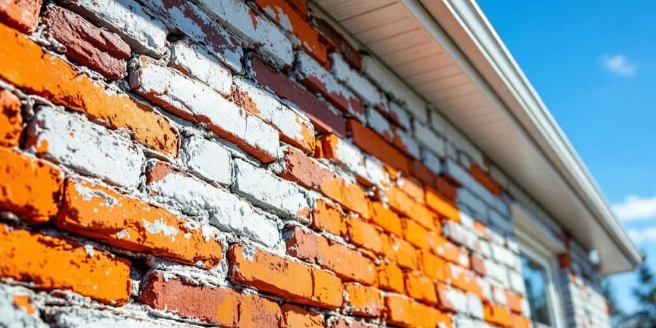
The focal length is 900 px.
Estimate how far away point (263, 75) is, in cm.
122.4
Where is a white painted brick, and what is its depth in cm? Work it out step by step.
Location: (203, 107)
Opposite edges: (131, 66), (277, 148)
Size in the image = sqrt((277 - 131)^2 + (148 - 66)^2) = 167 px
True size ≈ 20.2 cm
Distance = focal length * true size / size in the image = 900 * 20.2 / 167 = 108.9 cm
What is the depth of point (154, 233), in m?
0.975
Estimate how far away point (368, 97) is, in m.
1.516
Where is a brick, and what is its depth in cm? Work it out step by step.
Location: (135, 225)
Opposite edges: (61, 201), (221, 254)
Size in the image = sqrt((221 - 61)^2 + (254 - 201)^2) = 169 px
True size ≈ 17.9 cm
Distance = focal length * true size / size in the image = 900 * 17.9 / 169 = 95.3 cm
